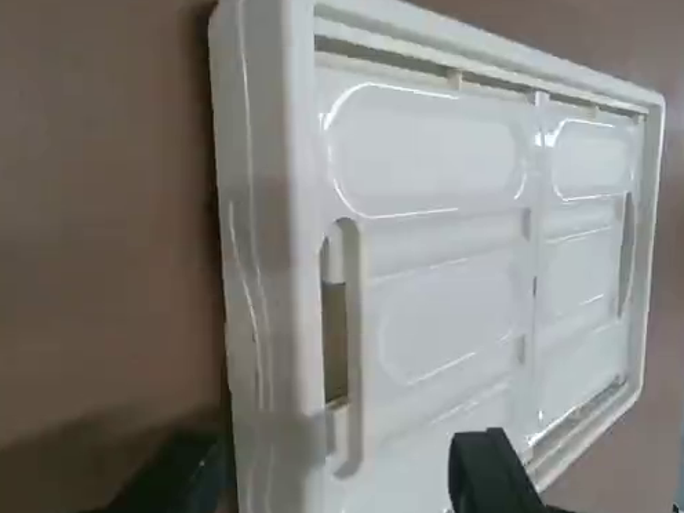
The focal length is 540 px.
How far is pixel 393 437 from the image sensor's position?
25.4 cm

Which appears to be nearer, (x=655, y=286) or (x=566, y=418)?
(x=566, y=418)

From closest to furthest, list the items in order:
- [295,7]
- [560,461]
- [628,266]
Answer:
[295,7], [560,461], [628,266]

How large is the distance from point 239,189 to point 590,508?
0.573m

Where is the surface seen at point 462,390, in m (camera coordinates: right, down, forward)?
(0.068, 0.076, 0.294)

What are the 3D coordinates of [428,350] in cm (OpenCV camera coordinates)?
(4.4, 4.8, 26.7)

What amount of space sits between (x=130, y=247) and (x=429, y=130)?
0.141 meters

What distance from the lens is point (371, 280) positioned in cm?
23.2

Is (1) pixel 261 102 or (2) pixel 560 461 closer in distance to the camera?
(1) pixel 261 102

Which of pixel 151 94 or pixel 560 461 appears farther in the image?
pixel 560 461

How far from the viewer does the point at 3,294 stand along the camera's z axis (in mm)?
167

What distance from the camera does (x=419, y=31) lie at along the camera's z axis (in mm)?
215

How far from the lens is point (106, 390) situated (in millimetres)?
191

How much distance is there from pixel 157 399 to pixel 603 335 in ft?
1.241

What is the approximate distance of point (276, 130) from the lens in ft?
0.593

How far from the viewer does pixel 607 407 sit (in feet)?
1.450

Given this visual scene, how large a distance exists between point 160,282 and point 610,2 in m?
0.470

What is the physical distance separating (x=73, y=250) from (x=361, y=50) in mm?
126

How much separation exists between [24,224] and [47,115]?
3.5cm

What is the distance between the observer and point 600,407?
0.435m

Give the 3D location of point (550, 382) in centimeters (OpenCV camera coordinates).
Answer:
(15.1, 9.1, 37.5)

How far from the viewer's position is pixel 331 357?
0.222m

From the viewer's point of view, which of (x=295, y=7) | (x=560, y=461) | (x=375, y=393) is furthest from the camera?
(x=560, y=461)
